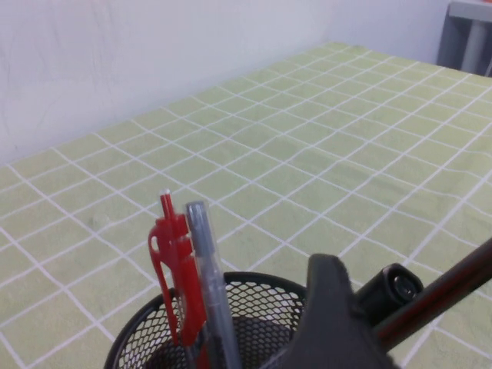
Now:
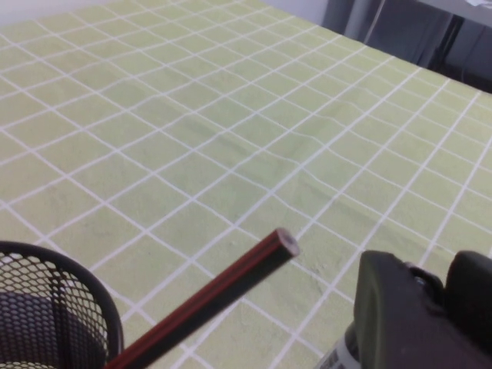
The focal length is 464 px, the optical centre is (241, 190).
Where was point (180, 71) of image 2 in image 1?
[322, 124]
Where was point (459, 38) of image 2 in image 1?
out of view
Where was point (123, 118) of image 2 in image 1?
[283, 170]
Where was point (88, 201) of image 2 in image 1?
[270, 242]
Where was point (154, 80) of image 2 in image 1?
[302, 134]
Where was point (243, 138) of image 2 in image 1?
[397, 178]
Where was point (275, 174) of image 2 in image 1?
[438, 210]
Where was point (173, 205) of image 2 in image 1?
[346, 243]
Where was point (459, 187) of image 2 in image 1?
out of view
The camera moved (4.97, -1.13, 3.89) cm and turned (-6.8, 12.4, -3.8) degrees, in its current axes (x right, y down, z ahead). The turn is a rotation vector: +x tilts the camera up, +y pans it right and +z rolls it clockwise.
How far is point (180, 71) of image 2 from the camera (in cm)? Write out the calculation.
Match in image 1: (322, 124)
Lens distortion: small
With the camera's turn undone = (322, 124) rotated by (6.8, -12.4, 3.8) degrees = (227, 70)
Shift in x = 227 - 180 = 47 px
Pixels from centre = 227 - 241 = -14 px
Depth = (focal length * move right - pixels from centre * move ahead) / shift = (464 * 4.97 - (-14) * 3.89) / 47 = (2306.08 - (-54.46)) / 47 = 2360.54 / 47 = 50.2 cm
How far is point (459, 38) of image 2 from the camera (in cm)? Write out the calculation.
Match in image 1: out of view, so can't triangulate
Depth ~ 221.1 cm
